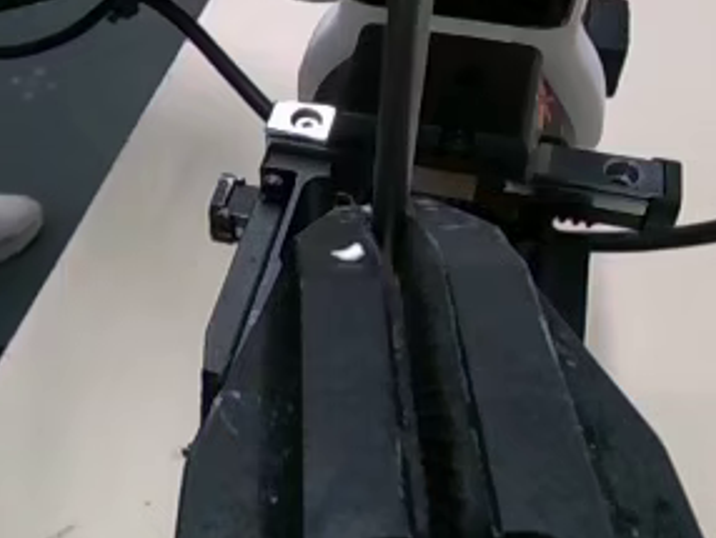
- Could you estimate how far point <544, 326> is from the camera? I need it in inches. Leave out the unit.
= 2.9
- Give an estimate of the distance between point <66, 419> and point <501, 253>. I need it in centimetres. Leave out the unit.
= 27.1
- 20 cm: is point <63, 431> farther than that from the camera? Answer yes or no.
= yes
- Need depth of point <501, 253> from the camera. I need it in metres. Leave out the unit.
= 0.080
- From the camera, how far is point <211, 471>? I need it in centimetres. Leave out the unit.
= 6.6
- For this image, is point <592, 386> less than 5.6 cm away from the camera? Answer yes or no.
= no
